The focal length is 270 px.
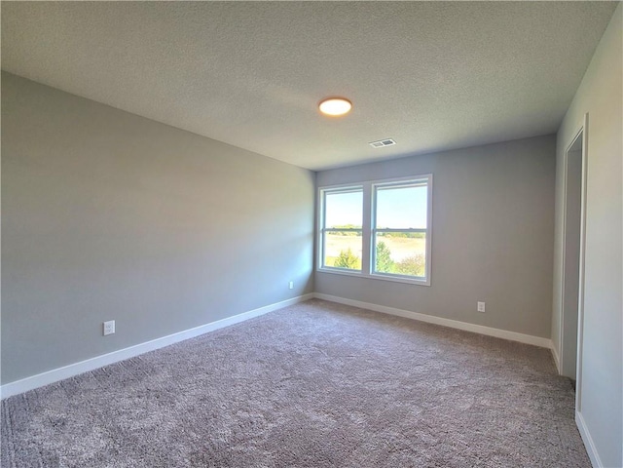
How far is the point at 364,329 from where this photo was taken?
3.60m

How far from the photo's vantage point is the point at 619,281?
128cm

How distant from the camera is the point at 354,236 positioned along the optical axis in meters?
4.82

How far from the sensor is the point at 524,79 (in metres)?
2.01

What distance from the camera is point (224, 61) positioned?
1.88m

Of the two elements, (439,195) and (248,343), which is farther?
(439,195)

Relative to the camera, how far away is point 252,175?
400 centimetres

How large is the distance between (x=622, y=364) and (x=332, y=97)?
240cm

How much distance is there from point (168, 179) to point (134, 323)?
1.57 m

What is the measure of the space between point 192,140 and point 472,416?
378cm

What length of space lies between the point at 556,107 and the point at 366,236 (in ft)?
9.06

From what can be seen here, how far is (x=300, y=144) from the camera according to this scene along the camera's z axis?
362 cm

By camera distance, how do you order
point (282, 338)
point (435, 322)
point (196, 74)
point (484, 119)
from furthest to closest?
point (435, 322)
point (282, 338)
point (484, 119)
point (196, 74)

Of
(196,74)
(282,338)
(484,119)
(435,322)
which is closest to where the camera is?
(196,74)

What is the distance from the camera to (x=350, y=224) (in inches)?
192

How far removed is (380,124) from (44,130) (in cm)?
302

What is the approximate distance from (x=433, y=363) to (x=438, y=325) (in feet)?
4.11

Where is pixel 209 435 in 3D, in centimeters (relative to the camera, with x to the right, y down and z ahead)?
(-65, 127, 171)

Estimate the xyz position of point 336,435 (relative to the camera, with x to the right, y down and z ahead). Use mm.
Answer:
(159, 1285, 1727)

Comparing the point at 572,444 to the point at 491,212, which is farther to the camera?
the point at 491,212

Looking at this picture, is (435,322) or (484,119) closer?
(484,119)

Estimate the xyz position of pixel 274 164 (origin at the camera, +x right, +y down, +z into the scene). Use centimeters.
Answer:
(-60, -112, 434)

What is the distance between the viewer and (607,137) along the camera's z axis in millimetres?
1471
